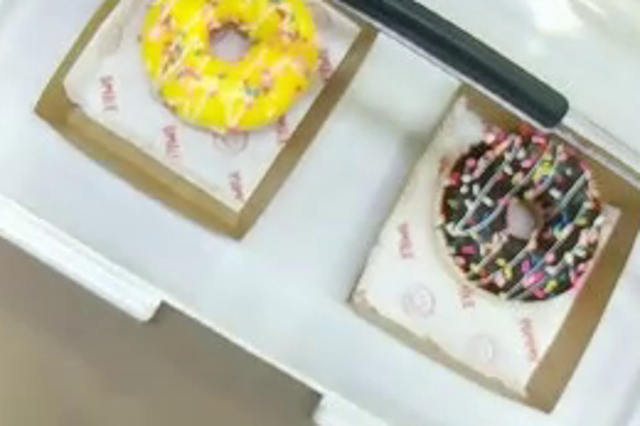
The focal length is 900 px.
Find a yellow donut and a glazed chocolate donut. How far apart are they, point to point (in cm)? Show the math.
Yellow donut: at (215, 92), depth: about 45.2 cm
Glazed chocolate donut: at (518, 200), depth: about 47.4 cm
Difference in the image plane: about 16.9 cm
Depth difference = 47.4 - 45.2 = 2.2 cm
Straight-line distance = sqrt(difference in the image plane^2 + depth difference^2) = sqrt(16.9^2 + 2.2^2) = 17.0 cm
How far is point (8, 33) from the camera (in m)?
0.464
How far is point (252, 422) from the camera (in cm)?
48.1
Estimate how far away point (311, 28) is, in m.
0.470
